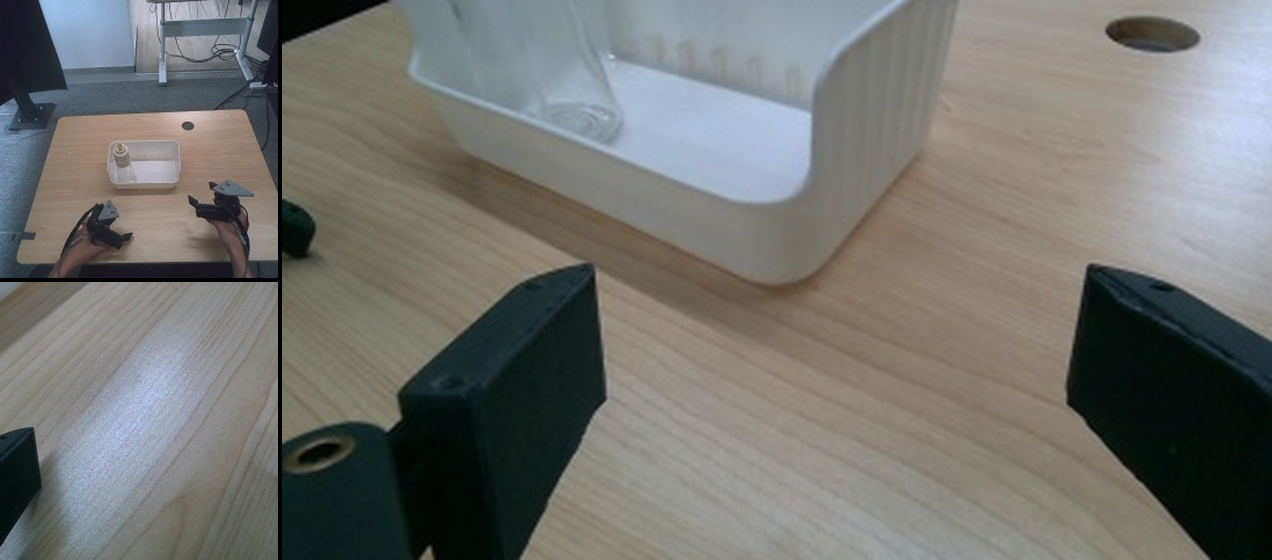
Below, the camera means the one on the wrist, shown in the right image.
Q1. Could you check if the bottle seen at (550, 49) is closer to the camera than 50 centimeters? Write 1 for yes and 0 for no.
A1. 1

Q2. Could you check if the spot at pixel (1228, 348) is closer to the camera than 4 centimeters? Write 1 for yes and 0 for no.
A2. 0

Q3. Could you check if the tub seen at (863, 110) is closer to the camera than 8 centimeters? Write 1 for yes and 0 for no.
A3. 0

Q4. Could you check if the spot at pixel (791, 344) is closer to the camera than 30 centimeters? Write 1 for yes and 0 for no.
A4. 1

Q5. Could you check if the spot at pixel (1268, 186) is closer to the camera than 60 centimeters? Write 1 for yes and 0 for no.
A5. 1

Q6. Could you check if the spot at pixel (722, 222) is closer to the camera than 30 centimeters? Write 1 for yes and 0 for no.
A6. 1

